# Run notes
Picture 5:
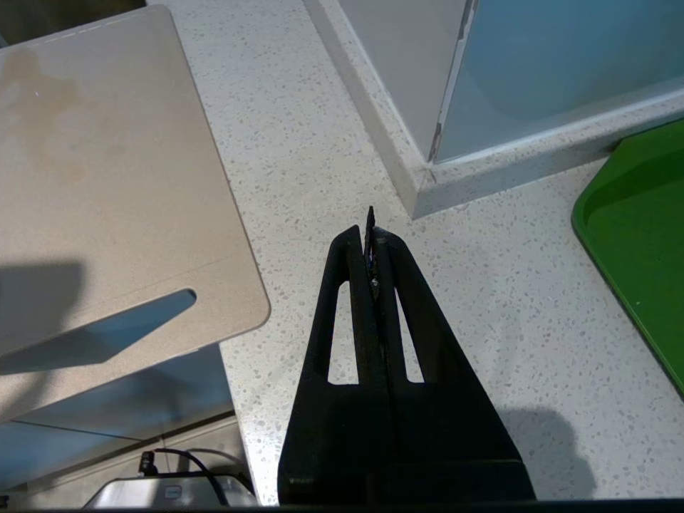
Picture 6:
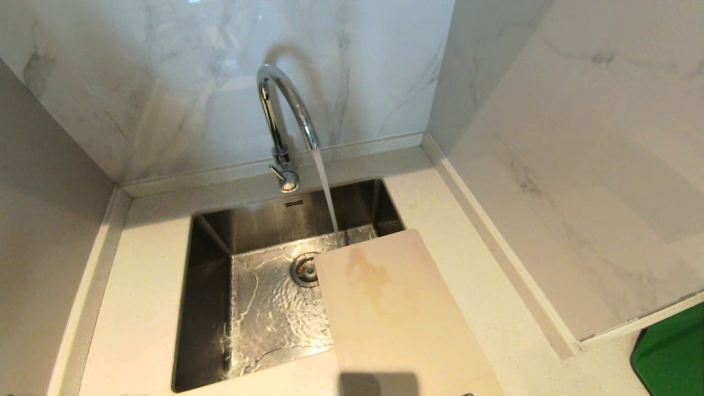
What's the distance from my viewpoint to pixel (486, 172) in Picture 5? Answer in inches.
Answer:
It's about 14 inches away.
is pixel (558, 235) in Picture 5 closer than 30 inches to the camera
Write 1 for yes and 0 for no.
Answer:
1
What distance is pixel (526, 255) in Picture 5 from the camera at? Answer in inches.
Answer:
The depth is 14 inches.
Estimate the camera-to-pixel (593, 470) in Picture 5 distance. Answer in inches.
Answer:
It's 12 inches away.
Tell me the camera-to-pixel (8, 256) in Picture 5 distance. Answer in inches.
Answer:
Somewhere near 14 inches.
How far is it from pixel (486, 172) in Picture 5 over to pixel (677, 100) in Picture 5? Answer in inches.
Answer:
Looks like 7 inches.
